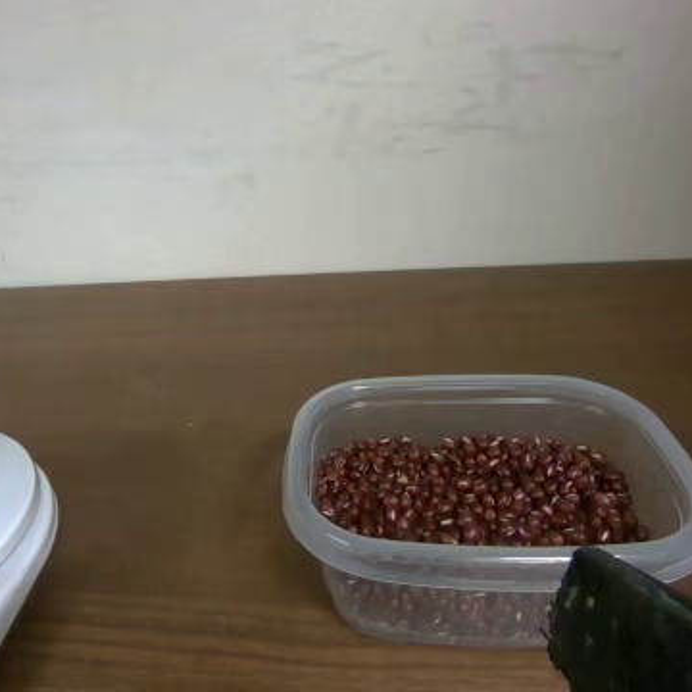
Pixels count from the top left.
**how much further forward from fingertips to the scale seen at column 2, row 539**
Around 155 millimeters to go.

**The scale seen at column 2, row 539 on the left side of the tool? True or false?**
true

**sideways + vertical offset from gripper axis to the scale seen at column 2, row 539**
You'd move 124 millimeters left and 133 millimeters down.

